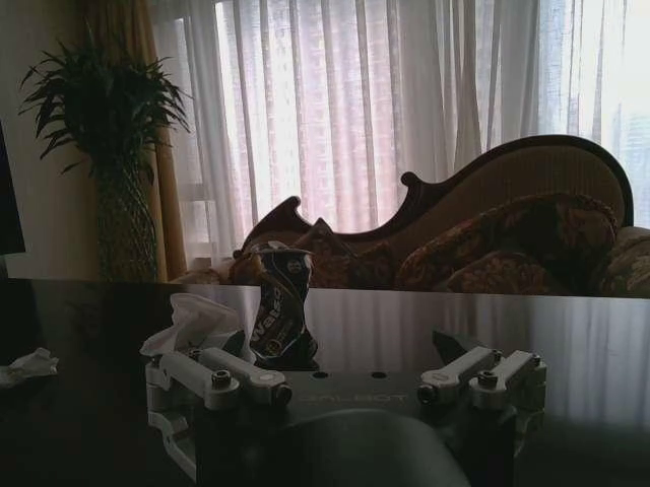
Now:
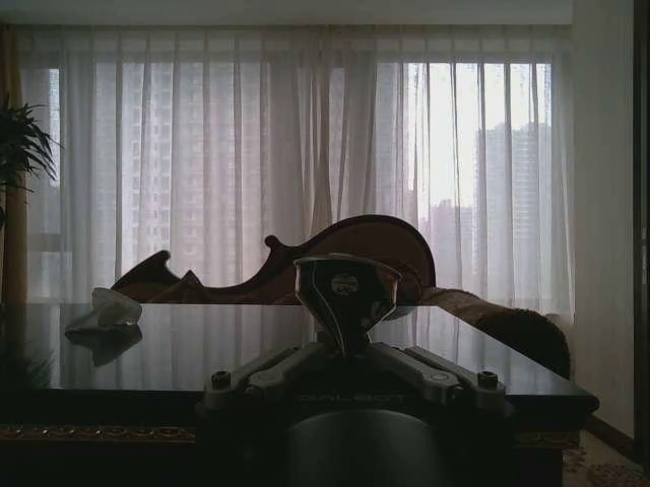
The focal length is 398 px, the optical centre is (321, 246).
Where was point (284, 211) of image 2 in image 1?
[422, 141]
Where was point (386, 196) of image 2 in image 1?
[554, 106]
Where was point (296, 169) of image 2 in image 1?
[434, 89]
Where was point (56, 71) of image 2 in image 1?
[181, 21]
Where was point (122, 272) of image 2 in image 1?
[258, 217]
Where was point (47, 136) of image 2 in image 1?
[177, 89]
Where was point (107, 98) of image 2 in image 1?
[228, 39]
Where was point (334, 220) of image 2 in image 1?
[484, 146]
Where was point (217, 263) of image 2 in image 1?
[350, 204]
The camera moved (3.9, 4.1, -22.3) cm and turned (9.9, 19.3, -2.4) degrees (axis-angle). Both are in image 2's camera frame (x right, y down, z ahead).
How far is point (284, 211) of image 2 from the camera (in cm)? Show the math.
Match in image 1: (422, 141)
Lens distortion: small
Corrected for the turn = (422, 141) rotated by (-9.9, -19.3, 2.4) degrees = (287, 216)
Shift in y = 216 - 211 = 5 px, too small to triangulate
Depth ≈ 255.5 cm
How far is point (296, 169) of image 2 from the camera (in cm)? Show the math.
Match in image 1: (434, 89)
Lens distortion: small
Corrected for the turn = (434, 89) rotated by (-9.9, -19.3, 2.4) degrees = (299, 171)
Shift in x = 299 - 296 = 3 px, too small to triangulate
Depth ≈ 255.8 cm
